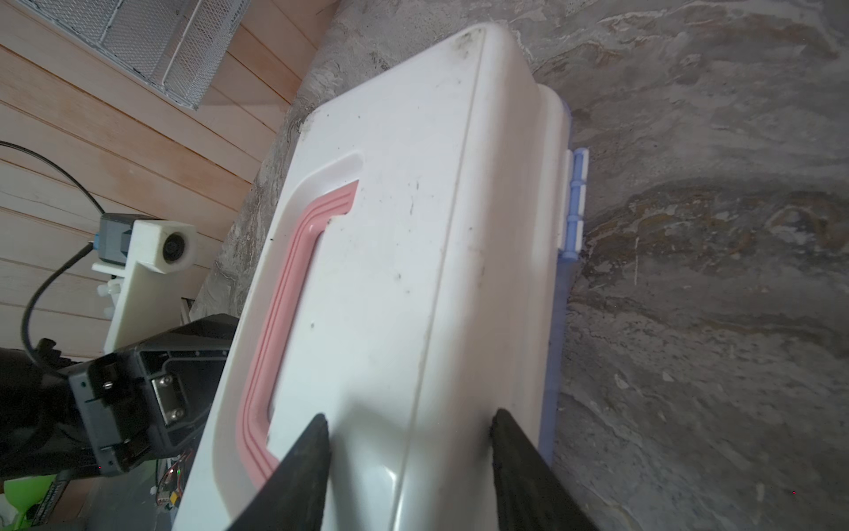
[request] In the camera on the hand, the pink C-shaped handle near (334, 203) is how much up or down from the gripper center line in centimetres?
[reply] up 4.6
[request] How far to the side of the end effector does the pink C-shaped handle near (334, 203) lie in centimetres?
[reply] left 3.2
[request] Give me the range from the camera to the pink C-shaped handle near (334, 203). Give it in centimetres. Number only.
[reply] 14.4
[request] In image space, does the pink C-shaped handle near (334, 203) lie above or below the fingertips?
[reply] above
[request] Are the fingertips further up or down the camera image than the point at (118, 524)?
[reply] up
